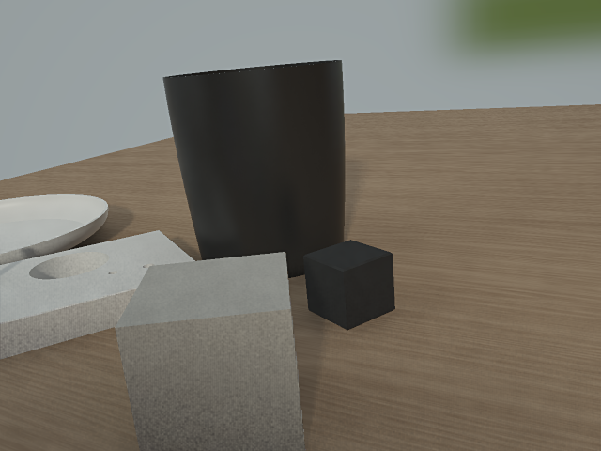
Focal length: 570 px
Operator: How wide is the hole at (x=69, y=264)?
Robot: 40 mm
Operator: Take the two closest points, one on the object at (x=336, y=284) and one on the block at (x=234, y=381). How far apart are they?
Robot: 35 mm
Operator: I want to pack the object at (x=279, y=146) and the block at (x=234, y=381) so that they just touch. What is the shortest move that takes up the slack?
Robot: 88 mm
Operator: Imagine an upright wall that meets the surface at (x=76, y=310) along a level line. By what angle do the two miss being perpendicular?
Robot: 89°
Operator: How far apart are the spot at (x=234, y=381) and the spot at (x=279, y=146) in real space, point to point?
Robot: 142 mm
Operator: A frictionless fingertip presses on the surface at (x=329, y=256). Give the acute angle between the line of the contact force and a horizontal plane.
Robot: 90°
